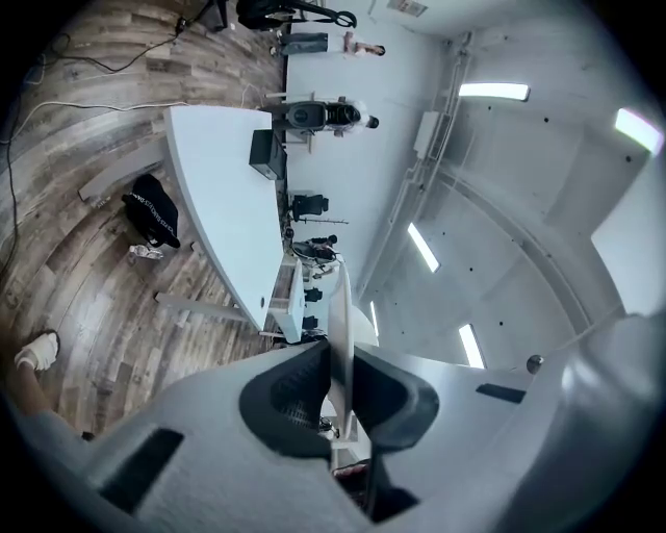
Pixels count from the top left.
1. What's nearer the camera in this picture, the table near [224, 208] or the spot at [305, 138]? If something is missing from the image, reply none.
the table near [224, 208]
